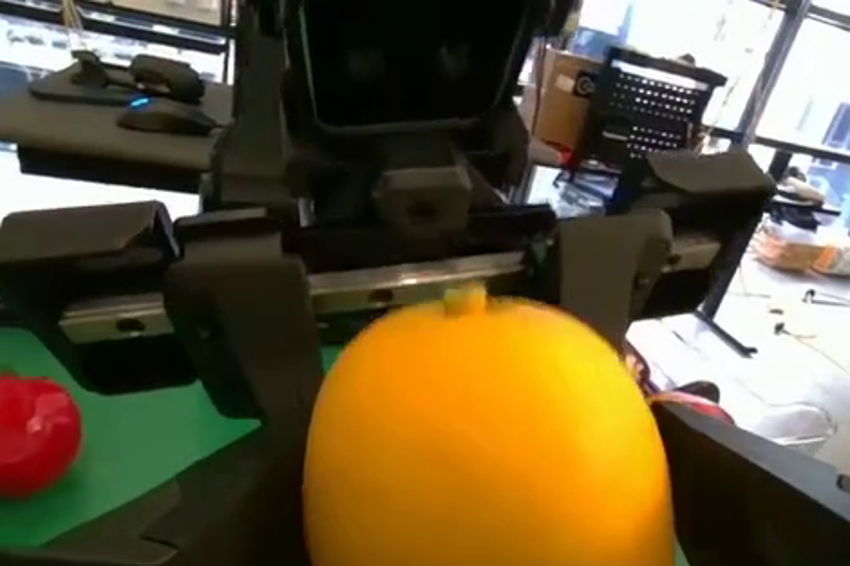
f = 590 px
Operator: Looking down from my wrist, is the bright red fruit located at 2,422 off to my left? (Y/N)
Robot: Y.
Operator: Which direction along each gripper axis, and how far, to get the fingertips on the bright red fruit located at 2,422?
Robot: Left 23.0 cm, down 9.0 cm, forward 15.9 cm.
